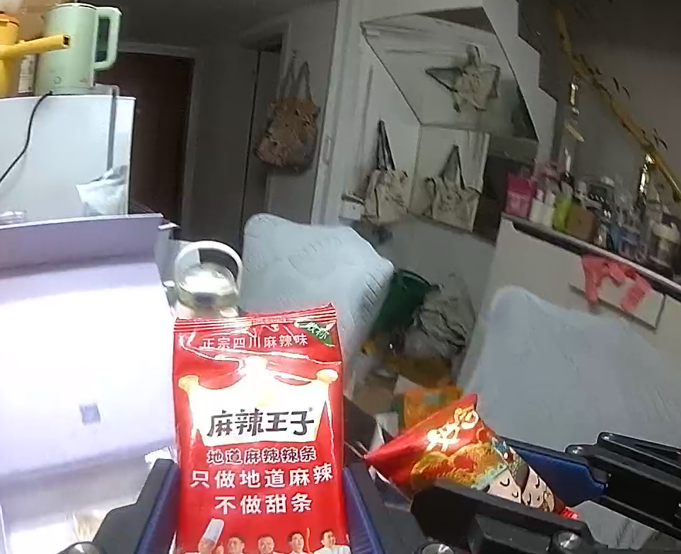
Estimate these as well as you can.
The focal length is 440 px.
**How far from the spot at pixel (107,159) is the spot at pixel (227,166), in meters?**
2.579 m

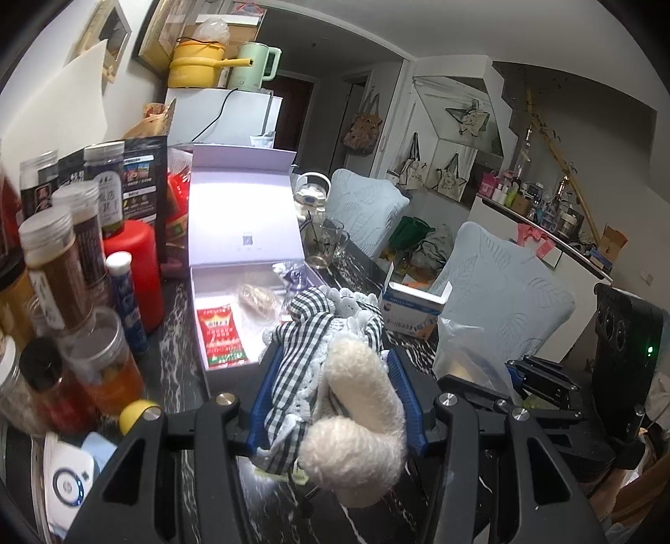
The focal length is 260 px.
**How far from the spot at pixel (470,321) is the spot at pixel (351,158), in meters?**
2.285 m

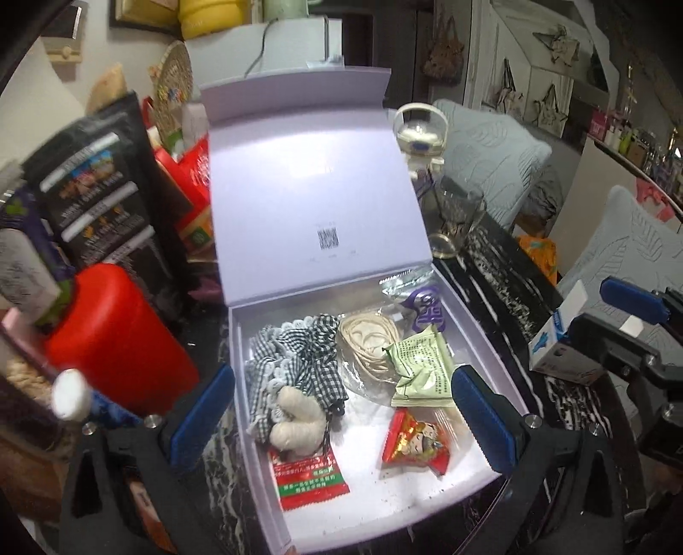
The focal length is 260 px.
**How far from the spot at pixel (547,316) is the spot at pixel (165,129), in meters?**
0.711 m

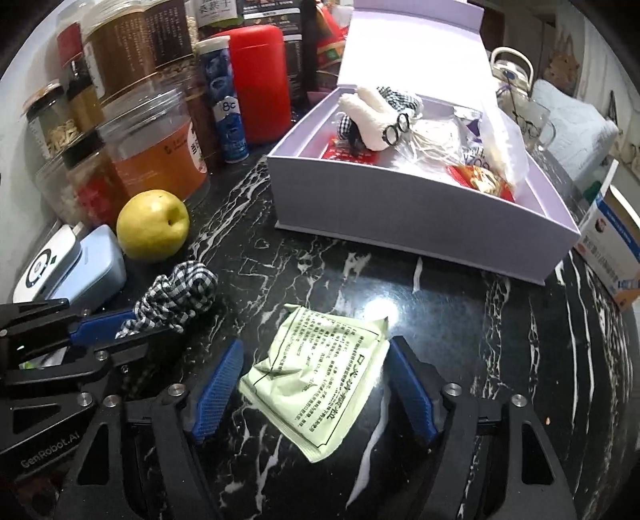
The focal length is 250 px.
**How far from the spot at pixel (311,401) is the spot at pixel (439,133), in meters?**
0.269 m

